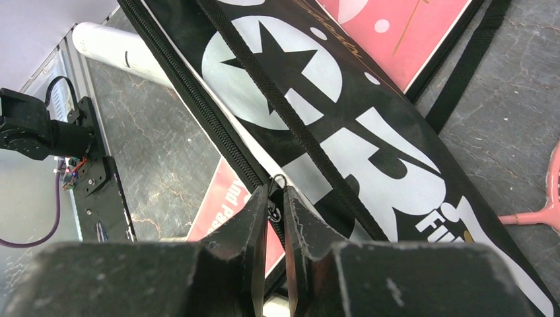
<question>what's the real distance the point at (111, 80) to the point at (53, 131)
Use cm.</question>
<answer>Roughly 14.1 centimetres.</answer>
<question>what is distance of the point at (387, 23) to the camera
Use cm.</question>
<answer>Maybe 31.0 centimetres.</answer>
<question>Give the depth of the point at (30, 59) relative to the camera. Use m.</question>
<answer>The depth is 0.676 metres.</answer>
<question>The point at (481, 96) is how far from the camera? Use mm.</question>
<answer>Roughly 269 millimetres from the viewpoint.</answer>
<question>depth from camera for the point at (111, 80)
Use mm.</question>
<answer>551 millimetres.</answer>
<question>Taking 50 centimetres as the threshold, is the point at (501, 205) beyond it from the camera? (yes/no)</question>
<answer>No.</answer>
